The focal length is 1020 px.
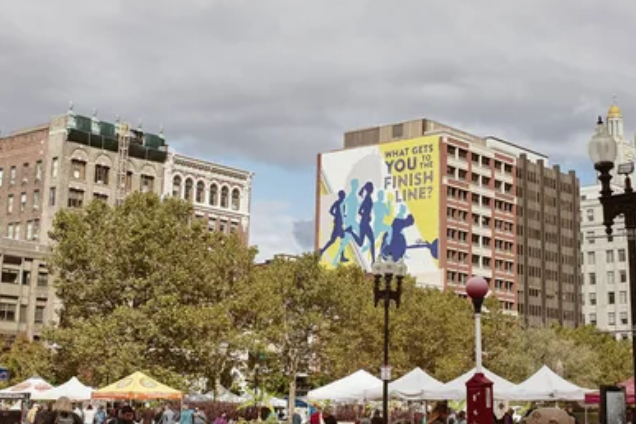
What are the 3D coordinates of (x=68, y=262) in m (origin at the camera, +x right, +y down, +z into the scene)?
(-14.87, 2.99, 61.14)

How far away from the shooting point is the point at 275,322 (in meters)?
69.1

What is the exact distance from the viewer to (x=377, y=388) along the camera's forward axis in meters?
42.4

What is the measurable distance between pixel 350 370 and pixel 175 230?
77.0ft

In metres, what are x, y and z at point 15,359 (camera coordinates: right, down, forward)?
(-23.05, 11.22, 78.30)

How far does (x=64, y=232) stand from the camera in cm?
6194

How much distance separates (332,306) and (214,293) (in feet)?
41.0

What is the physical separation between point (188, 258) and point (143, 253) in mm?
2651

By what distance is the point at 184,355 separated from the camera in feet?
197

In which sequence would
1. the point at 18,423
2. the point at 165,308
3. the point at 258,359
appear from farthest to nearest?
the point at 258,359, the point at 165,308, the point at 18,423

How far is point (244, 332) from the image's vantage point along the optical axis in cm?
6782

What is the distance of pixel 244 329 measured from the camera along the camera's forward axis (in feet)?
227

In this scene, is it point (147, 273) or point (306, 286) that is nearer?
point (147, 273)

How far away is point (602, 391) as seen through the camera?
101ft

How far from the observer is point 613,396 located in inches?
1196

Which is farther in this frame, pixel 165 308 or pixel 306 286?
pixel 306 286

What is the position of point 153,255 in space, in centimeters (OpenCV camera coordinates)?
(-963, 256, 6015)

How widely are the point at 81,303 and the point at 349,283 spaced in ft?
73.7

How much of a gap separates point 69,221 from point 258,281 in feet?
45.6

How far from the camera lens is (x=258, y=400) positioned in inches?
2727

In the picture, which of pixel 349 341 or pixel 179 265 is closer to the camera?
pixel 179 265

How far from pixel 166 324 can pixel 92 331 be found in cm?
414

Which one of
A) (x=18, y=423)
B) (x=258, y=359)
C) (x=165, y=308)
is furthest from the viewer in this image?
(x=258, y=359)
